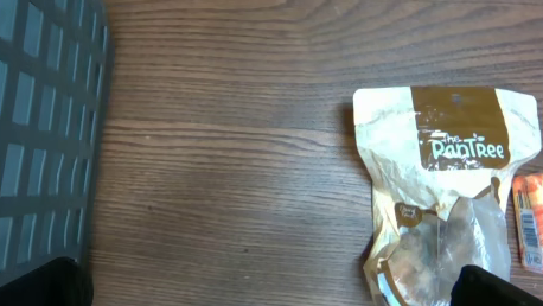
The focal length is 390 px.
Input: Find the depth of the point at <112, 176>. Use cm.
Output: roughly 33.0 cm
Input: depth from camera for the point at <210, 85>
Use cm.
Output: roughly 33.6 cm
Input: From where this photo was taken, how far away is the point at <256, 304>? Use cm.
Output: roughly 31.7 cm
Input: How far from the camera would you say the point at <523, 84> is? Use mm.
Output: roughly 331 mm
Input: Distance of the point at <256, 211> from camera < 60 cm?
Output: yep
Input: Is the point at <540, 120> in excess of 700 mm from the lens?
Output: nope
